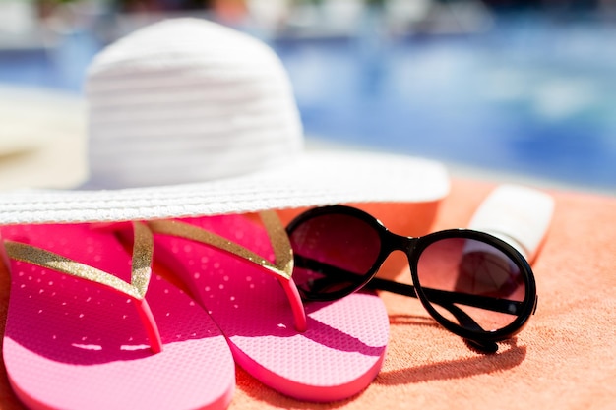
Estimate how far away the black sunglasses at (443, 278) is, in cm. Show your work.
Edge pixels: (287, 234), (536, 303)
True size ≈ 13.8 cm
Apparent size = sqrt((536 - 287)^2 + (303 - 234)^2) = 258 px
Focal length ≈ 1210 px
Distance from the camera = focal length * true size / apparent size = 1210 * 13.8 / 258 = 64.7 cm
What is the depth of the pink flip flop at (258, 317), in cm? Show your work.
Edge pixels: (167, 223), (370, 383)
True size ≈ 13.5 cm
Apparent size = sqrt((370 - 167)^2 + (383 - 223)^2) = 258 px
Distance from the camera = focal length * true size / apparent size = 1210 * 13.5 / 258 = 63.3 cm
